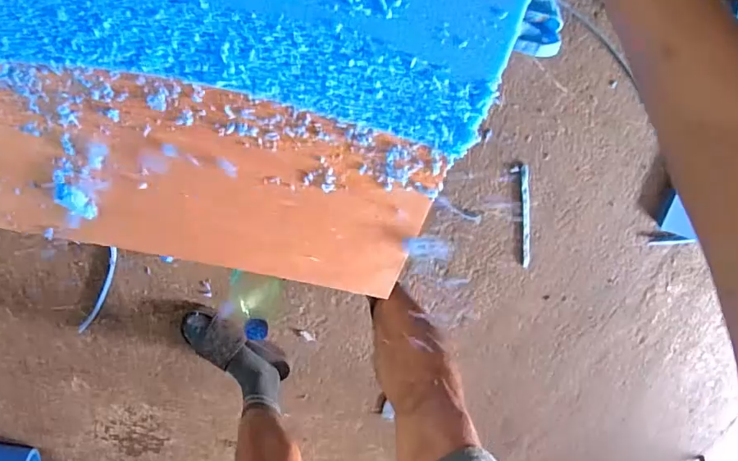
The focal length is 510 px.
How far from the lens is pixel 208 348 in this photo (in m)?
0.92

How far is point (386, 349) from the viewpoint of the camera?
2.197 ft

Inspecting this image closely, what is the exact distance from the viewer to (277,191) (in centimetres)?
43.4

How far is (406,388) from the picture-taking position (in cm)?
59.9

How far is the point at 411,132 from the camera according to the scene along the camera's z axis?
414mm

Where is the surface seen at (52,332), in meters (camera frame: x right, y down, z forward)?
(-0.672, 0.198, 0.905)

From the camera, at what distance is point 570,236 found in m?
0.97

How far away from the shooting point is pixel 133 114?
0.38 m

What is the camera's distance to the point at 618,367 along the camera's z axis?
122.5 centimetres

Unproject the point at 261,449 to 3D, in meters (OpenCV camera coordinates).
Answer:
(-0.164, 0.344, 0.728)

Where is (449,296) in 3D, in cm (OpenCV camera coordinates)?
(16.5, 13.0, 101.4)

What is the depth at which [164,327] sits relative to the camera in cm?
93.8
